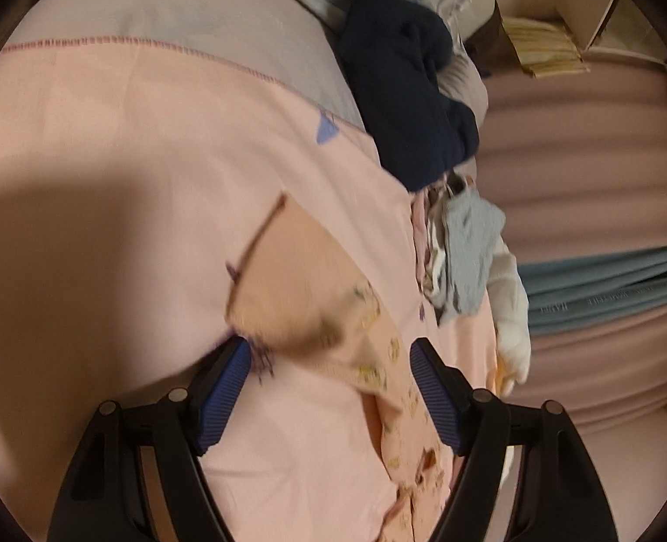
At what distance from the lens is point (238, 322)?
9.9cm

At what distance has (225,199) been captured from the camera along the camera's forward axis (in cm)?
9.9

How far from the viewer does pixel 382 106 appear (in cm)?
25.6

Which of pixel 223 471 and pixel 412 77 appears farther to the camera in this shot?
pixel 412 77

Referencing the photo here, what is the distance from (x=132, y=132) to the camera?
63 millimetres

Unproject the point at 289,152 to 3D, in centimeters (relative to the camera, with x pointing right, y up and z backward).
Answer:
(-2.4, 6.5, -13.6)

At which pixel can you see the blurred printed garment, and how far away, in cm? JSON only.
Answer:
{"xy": [306, 292], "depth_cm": 12.9}

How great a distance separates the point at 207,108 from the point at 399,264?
0.749ft

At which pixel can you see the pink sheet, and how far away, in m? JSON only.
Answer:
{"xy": [157, 160], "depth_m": 0.073}

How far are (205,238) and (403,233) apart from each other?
24.4 centimetres

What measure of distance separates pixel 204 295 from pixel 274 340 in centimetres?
3.9

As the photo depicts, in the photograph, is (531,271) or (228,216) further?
(531,271)

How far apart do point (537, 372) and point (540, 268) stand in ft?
1.954

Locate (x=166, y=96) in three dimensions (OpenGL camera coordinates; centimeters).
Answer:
(-6.5, 6.8, -7.3)

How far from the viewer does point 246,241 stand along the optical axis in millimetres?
107

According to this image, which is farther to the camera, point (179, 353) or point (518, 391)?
point (518, 391)

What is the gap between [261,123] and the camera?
0.389 feet

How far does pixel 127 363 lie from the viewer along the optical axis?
2.39 inches

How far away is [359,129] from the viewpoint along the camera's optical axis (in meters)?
0.226
